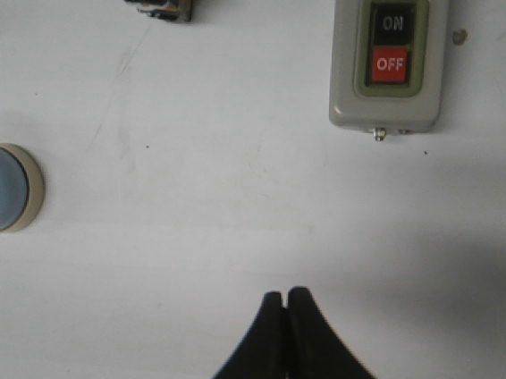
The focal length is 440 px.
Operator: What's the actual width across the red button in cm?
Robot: 1.8 centimeters
